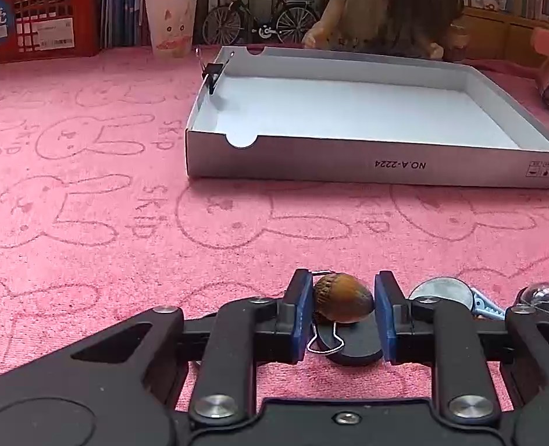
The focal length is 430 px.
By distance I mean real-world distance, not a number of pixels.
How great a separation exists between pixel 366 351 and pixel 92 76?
457 millimetres

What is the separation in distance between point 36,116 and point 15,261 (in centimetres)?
21.6

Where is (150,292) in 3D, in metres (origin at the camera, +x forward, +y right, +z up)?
(0.215, -0.064, -0.036)

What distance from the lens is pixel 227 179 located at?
0.300m

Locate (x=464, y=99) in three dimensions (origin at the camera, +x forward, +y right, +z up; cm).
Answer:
(45.8, 22.1, 14.4)

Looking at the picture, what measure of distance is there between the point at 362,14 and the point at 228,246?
40.0 centimetres

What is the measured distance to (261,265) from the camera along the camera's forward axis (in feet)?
0.771

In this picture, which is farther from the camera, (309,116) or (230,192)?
(309,116)

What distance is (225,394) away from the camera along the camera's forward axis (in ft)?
0.225

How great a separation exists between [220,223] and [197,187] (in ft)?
0.139

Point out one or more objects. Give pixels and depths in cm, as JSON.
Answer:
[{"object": "binder clip", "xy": [214, 74], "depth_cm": 38.3}, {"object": "brown acorn", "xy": [343, 296], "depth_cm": 15.3}]

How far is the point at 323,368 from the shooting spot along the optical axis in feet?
0.604

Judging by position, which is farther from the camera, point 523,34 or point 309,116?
point 523,34

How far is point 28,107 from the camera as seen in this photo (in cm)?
39.4

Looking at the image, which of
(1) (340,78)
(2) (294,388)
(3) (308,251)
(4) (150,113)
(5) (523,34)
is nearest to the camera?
(2) (294,388)

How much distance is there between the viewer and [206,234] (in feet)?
0.833

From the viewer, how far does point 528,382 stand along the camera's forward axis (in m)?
0.072

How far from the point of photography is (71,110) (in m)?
0.391
